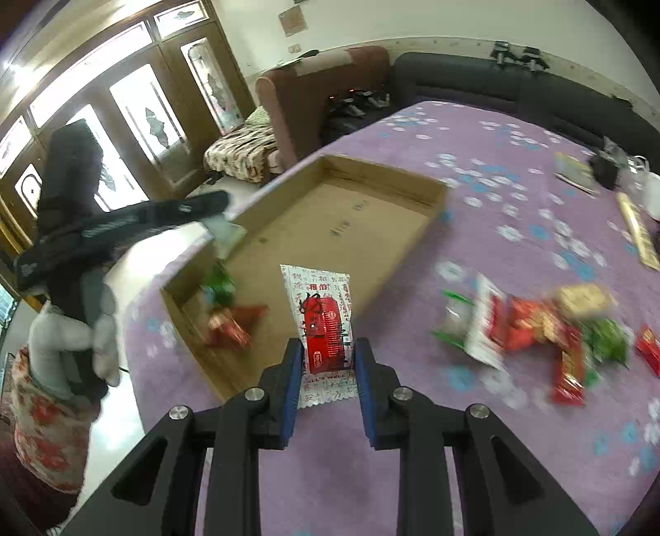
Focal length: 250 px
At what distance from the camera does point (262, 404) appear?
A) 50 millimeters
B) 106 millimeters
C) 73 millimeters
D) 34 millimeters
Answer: C
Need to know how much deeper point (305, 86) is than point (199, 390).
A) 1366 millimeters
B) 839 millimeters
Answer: B
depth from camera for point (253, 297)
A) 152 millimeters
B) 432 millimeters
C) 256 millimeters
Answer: C
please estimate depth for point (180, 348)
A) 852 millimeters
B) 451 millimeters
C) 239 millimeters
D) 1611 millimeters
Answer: C
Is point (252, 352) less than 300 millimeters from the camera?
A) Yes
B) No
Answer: A
